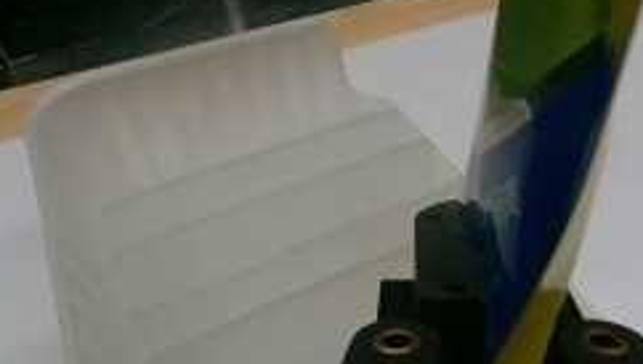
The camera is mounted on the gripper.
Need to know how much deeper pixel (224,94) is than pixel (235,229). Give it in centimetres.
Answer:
Approx. 4.7cm
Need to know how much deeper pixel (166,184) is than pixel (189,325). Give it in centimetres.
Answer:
Approx. 3.6cm
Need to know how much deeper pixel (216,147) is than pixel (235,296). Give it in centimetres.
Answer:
Approx. 6.9cm
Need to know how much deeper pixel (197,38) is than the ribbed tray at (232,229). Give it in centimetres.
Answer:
Approx. 154.3cm
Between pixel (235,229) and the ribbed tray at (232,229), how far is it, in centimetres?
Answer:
Approx. 0.1cm
